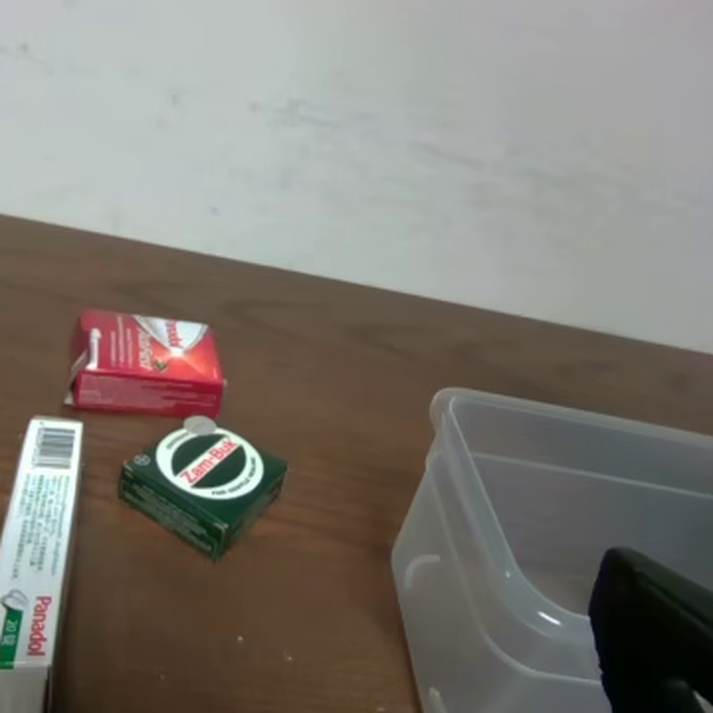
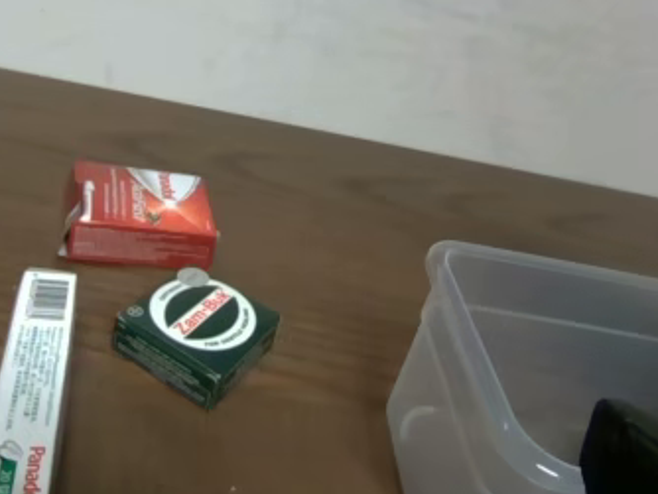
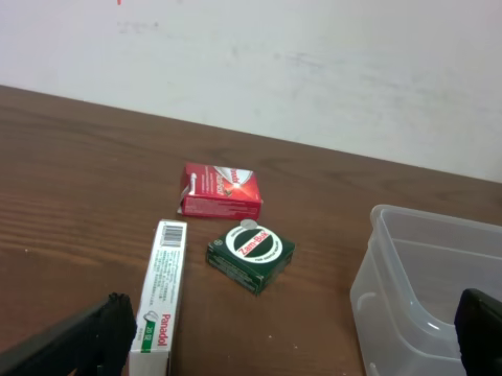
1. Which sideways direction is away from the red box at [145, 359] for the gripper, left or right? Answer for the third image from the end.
Right
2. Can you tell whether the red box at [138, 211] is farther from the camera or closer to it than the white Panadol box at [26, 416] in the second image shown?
Farther
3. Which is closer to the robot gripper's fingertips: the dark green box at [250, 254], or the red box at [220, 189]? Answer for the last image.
The dark green box
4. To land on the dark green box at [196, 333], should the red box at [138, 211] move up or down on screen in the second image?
Down
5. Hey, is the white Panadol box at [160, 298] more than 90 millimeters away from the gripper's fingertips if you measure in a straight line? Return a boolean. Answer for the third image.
True
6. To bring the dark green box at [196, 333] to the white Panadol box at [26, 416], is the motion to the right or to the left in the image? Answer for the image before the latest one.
Left
